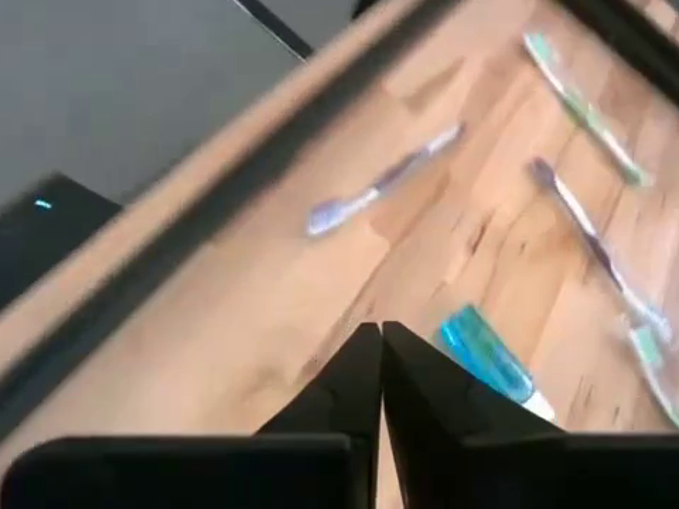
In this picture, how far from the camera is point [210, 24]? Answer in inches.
Its depth is about 56.1 in.
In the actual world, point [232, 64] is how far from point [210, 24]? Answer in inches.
About 6.2 in.
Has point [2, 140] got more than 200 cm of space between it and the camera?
no
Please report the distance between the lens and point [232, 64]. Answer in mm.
The camera is 1400 mm from point [232, 64].
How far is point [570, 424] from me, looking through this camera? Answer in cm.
32.4 cm, roughly.
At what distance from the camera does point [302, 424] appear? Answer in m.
Its depth is about 0.060 m.
